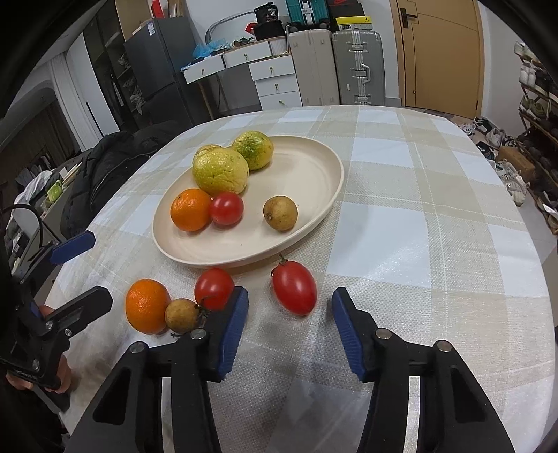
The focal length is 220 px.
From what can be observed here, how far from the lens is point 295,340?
0.12 metres

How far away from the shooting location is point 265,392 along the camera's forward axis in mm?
103

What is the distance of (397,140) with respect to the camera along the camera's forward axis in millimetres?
255

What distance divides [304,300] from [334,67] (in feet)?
6.06

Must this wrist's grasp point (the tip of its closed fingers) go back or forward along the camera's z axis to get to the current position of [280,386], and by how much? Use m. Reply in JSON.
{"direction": "back", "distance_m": 0.025}

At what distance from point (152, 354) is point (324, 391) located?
0.09 meters

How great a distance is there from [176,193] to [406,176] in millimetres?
265

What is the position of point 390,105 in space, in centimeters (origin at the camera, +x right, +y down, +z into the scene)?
(106.7, -143.1, 173.2)

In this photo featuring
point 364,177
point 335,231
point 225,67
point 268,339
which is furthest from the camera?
point 225,67

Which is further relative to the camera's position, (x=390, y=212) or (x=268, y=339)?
(x=390, y=212)

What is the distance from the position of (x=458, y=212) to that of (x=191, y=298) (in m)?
0.25

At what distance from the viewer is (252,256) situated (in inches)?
5.42

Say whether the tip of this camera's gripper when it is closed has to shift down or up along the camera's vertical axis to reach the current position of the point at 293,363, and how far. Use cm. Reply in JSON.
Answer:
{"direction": "down", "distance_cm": 3.6}

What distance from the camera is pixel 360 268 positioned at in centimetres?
14.6

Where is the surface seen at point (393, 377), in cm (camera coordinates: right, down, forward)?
(3.3, 4.4, 5.2)

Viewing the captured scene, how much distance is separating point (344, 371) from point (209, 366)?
0.08 metres

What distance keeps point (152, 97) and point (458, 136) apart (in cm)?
250.4

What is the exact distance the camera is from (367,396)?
0.09 metres

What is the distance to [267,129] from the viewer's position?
0.35 metres

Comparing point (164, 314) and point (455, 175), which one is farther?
point (455, 175)

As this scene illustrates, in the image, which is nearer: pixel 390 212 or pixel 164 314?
pixel 164 314

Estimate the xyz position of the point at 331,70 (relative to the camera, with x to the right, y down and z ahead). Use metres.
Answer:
(0.337, -1.354, 1.275)

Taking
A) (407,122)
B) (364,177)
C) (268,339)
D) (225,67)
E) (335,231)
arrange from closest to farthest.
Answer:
(268,339)
(335,231)
(364,177)
(407,122)
(225,67)

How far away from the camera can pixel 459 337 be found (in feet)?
0.31

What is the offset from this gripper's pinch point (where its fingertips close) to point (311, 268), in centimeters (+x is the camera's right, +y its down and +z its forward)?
(1.5, -1.7, 2.5)

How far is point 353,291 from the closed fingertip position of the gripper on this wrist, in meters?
0.04

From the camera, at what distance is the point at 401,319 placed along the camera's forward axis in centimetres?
11.5
